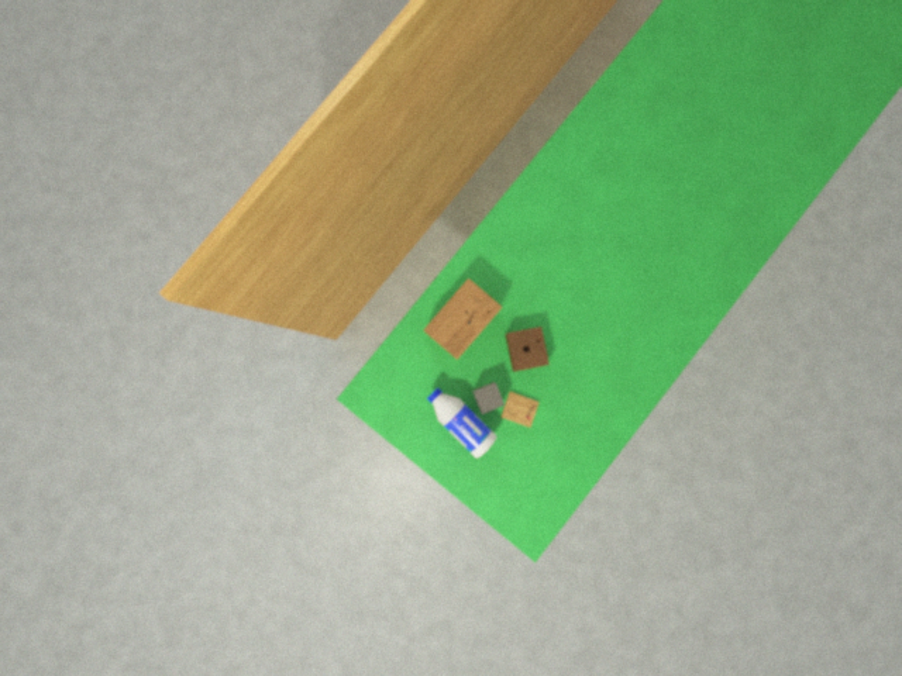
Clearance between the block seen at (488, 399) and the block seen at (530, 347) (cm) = 4
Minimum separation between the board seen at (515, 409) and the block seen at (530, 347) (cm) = 4
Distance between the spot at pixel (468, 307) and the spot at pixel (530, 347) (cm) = 14
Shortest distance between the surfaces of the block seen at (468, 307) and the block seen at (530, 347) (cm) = 4
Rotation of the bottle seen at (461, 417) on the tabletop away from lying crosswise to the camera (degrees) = 45
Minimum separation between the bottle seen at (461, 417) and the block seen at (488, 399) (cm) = 1
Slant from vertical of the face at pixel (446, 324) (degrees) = 90
